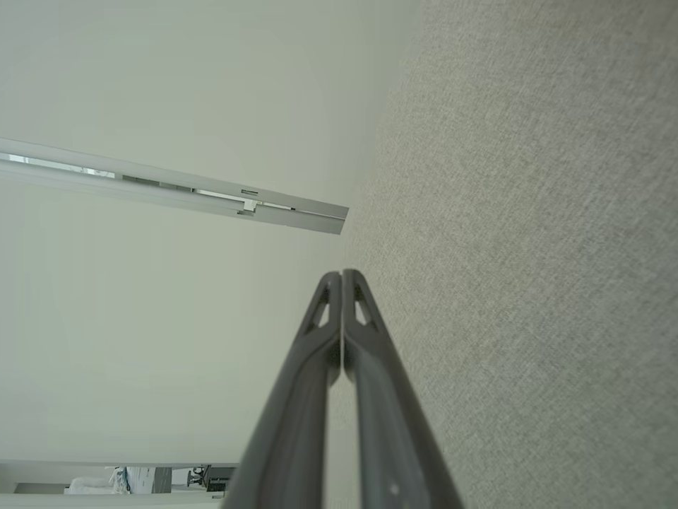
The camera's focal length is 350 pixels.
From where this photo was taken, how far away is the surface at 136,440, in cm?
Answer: 109.4cm
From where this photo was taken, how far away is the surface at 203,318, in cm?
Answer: 90.1cm
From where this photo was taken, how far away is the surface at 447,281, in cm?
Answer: 21.4cm
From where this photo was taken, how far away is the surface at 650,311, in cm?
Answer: 11.7cm
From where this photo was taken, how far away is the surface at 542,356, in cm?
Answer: 15.0cm
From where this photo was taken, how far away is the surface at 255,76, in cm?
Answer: 64.2cm
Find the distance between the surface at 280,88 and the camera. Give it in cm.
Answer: 65.9cm
